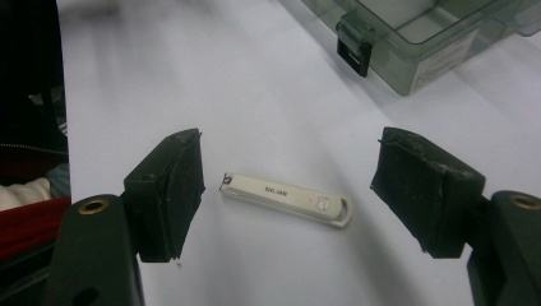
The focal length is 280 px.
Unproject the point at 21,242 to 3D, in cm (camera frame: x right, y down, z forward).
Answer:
(-15.6, 5.6, 17.3)

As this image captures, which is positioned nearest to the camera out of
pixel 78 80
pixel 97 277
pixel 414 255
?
pixel 97 277

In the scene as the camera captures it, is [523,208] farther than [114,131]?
No

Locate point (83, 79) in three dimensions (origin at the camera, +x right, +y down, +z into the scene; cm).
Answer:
(-17.0, -6.8, 25.2)

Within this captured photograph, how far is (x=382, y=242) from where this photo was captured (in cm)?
12.8

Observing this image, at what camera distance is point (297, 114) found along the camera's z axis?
17.2 centimetres

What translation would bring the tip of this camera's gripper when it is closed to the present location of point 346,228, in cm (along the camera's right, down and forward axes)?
(2.9, 2.9, 2.3)

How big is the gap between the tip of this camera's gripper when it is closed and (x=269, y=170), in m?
0.049

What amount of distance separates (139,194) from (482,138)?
157 mm

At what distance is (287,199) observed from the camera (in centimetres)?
13.8

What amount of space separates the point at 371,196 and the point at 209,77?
143 millimetres

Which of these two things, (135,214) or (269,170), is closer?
(135,214)

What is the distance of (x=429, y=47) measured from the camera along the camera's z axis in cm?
12.5

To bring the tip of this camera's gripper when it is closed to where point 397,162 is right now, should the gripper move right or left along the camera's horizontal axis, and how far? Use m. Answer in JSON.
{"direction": "right", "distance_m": 0.029}

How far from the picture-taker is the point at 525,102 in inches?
5.57

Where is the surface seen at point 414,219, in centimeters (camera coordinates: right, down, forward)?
(4.2, 1.9, 7.9)

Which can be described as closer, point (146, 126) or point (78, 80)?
point (146, 126)

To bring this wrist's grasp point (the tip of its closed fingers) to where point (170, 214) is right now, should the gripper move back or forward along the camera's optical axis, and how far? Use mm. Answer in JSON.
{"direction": "back", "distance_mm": 40}

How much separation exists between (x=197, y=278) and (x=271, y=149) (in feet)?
0.266

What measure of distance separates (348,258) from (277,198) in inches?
1.72

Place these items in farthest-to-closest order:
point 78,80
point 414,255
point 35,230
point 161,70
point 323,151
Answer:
point 78,80
point 161,70
point 35,230
point 323,151
point 414,255

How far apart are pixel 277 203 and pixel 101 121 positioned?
168 millimetres

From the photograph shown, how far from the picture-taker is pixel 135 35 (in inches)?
10.29

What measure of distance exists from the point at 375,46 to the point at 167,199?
0.443 ft

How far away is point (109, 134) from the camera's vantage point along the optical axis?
8.31 inches

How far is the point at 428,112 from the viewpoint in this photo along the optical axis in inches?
5.96

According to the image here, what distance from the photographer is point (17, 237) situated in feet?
0.566
